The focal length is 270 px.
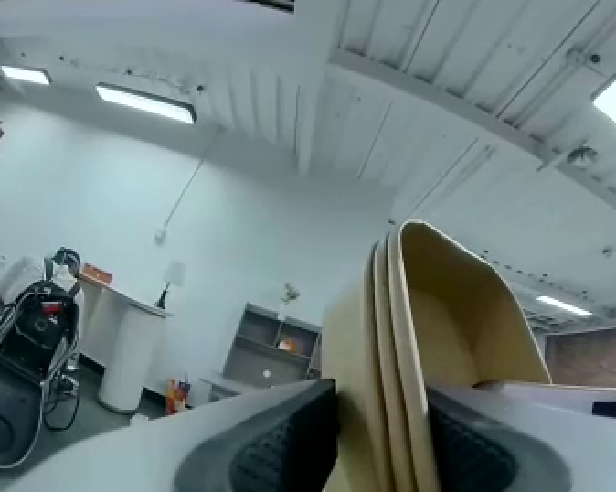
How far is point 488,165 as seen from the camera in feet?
6.22

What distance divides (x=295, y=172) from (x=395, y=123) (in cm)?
109.1

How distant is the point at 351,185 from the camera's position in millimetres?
2668

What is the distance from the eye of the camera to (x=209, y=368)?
2.04m

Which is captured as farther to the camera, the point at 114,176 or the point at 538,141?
the point at 114,176

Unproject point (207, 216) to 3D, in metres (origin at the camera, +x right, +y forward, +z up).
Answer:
(-0.898, 2.466, 0.258)

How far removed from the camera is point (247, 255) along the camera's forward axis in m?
2.37

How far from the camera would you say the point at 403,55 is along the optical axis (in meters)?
1.44

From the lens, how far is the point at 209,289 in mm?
2250

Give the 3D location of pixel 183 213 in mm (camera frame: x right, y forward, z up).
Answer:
(-1122, 2463, 292)

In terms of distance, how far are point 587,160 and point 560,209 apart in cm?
112.1

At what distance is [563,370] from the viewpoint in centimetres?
335.2

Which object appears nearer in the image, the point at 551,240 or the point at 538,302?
the point at 551,240

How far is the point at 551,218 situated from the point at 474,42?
1.95m

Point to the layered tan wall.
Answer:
[414, 385]

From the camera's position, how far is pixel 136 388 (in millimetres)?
1637

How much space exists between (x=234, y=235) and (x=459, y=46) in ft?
7.11

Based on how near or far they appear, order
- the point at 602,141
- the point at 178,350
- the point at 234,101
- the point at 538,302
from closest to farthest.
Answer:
the point at 602,141 < the point at 178,350 < the point at 234,101 < the point at 538,302
